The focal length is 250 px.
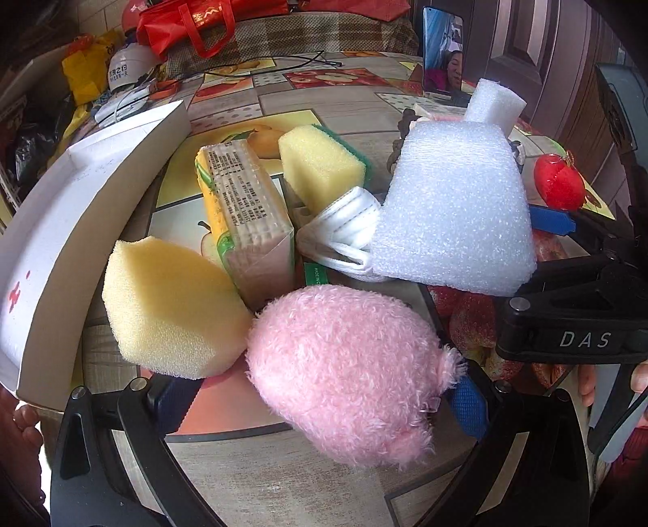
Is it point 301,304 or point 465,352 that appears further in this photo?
point 465,352

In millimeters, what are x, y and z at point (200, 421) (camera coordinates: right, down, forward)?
(-55, 71, 88)

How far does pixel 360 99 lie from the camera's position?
0.267 meters

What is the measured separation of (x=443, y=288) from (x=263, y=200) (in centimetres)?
10.2

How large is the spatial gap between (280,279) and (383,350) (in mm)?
51

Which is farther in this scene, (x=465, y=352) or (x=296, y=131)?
(x=296, y=131)

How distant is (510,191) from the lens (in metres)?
0.069

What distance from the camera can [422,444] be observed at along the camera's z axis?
5.5 cm

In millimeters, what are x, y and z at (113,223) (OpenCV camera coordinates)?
(-146, -29, 129)

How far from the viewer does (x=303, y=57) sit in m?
0.402

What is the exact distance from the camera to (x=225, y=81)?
0.346 m

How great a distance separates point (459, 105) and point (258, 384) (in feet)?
1.171

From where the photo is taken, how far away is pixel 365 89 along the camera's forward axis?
0.293 meters

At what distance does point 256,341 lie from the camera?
3.05 inches

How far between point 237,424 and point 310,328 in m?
0.064

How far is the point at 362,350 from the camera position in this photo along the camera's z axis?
0.216ft

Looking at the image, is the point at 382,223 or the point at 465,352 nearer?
the point at 382,223

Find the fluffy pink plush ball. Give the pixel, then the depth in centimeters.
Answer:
(348, 373), 6.3 centimeters
